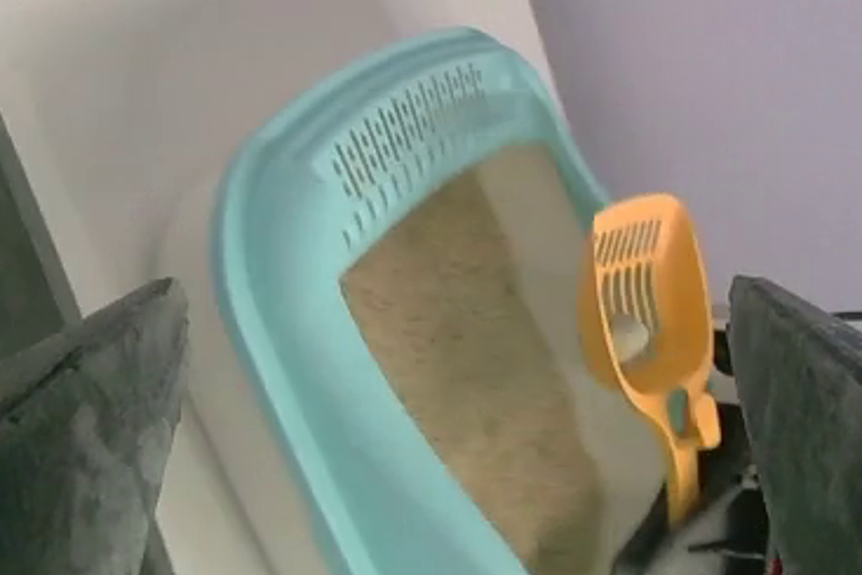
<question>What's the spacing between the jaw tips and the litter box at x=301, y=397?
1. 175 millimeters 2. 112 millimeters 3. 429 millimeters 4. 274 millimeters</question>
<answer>4.</answer>
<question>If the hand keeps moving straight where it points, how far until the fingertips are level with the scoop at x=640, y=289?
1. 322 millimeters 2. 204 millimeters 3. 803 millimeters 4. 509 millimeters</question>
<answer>2.</answer>
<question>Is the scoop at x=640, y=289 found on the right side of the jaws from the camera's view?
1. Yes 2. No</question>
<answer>1.</answer>
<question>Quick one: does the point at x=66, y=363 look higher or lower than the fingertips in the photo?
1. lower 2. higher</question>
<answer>1.</answer>
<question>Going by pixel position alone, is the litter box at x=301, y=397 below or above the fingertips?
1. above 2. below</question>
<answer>2.</answer>
